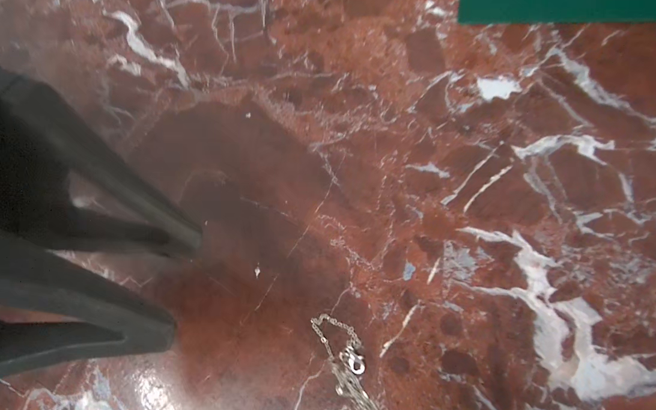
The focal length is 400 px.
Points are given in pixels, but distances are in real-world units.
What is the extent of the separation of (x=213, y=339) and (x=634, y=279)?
193 millimetres

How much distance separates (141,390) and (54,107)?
137 millimetres

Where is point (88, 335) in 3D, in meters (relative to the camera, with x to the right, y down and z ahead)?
(-0.080, 0.041, 0.125)

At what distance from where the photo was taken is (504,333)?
7.22 inches

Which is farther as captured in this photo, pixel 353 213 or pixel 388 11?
pixel 388 11

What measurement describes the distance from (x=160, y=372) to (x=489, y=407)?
0.158 m

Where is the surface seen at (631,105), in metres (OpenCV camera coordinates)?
(0.145, -0.044, 0.217)

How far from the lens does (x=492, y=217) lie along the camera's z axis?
0.206 meters

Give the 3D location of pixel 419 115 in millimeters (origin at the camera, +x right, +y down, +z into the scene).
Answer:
(49, -45, 236)

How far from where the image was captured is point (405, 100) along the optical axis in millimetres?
242

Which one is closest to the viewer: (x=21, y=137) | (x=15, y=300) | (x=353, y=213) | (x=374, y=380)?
(x=15, y=300)

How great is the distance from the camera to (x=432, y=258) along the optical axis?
202 mm

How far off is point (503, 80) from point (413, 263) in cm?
10.8

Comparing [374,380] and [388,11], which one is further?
[388,11]

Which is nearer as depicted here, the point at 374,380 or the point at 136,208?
the point at 136,208

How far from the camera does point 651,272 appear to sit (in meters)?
0.185

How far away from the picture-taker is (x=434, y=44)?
0.254 m

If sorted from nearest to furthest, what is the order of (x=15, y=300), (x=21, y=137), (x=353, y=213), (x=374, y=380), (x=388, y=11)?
(x=15, y=300) → (x=21, y=137) → (x=374, y=380) → (x=353, y=213) → (x=388, y=11)

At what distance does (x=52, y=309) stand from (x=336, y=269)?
130 millimetres

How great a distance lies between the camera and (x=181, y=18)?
1.012 feet

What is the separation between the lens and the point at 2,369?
118mm

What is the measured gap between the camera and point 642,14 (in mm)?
232

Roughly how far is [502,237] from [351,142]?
0.299ft
